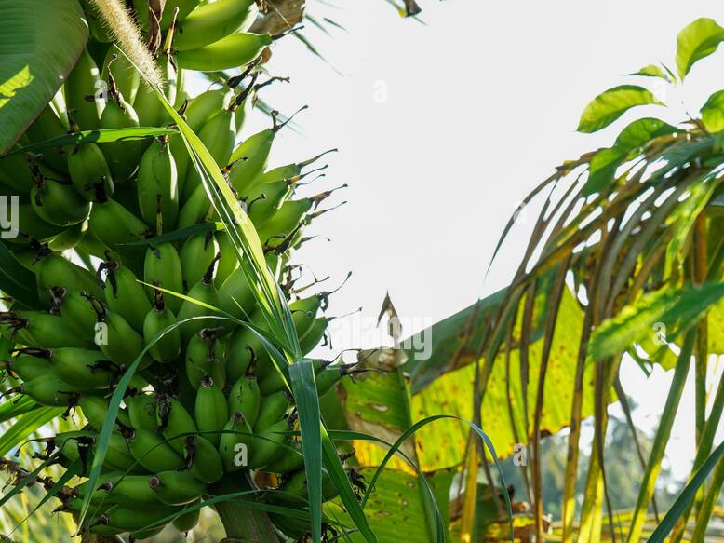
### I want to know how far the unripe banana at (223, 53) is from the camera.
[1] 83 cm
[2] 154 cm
2

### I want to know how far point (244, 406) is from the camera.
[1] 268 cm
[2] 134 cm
2

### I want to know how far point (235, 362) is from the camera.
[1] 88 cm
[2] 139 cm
2

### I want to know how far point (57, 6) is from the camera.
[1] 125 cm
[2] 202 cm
1

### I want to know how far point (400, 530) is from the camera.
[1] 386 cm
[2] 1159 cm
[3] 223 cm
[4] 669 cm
3

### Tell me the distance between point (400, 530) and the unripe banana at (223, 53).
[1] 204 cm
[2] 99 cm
2

